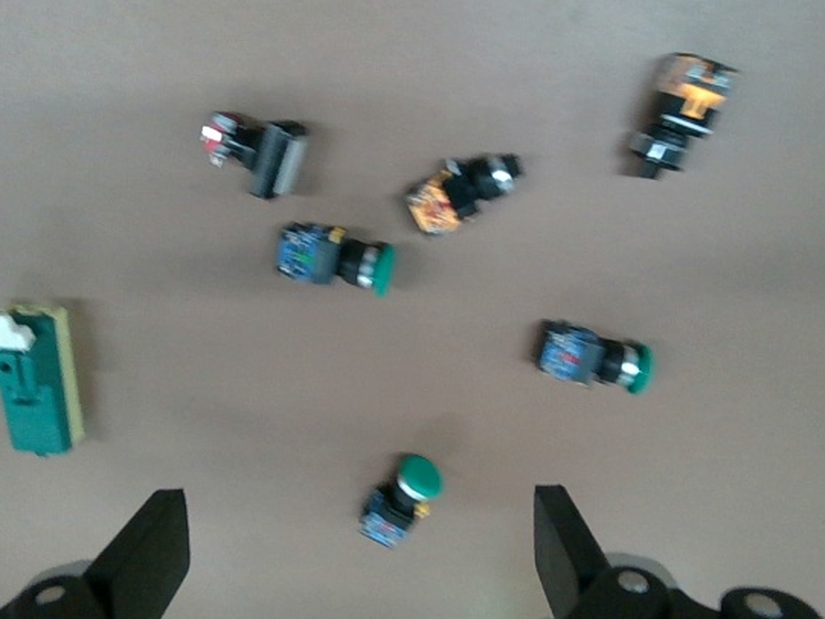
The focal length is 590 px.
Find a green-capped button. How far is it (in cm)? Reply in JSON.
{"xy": [401, 500], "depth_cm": 47.6}
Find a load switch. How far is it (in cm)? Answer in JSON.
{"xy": [23, 378], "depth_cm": 43.1}
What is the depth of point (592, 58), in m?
0.37
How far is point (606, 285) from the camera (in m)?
0.43
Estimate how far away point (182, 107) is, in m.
0.40
